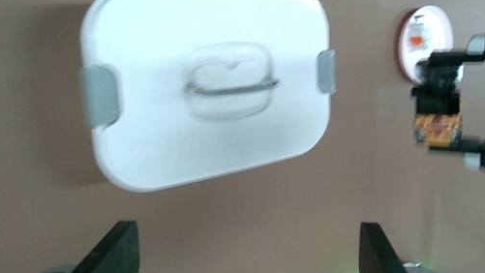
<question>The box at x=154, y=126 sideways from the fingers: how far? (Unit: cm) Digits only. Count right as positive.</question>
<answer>-12.6</answer>
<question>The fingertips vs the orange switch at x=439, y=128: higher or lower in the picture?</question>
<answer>lower</answer>
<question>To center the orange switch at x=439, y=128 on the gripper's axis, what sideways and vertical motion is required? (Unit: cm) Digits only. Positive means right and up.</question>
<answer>13.2, 3.3</answer>
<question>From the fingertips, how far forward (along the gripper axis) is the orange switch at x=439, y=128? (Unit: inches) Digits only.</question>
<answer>4.4</answer>
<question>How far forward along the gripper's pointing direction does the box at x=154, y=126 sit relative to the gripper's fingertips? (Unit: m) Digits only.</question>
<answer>0.269</answer>
